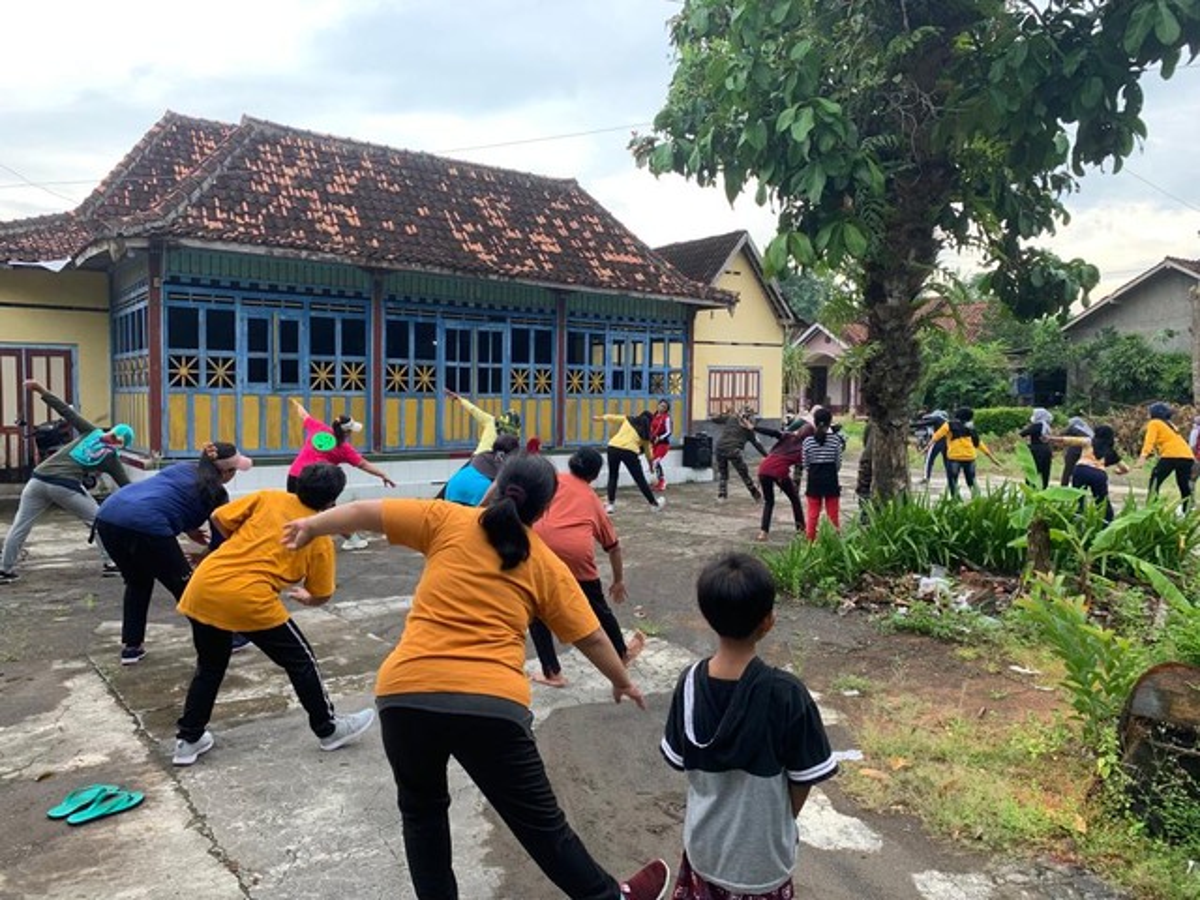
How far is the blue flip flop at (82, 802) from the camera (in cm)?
355.3
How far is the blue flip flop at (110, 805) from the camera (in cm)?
351.6
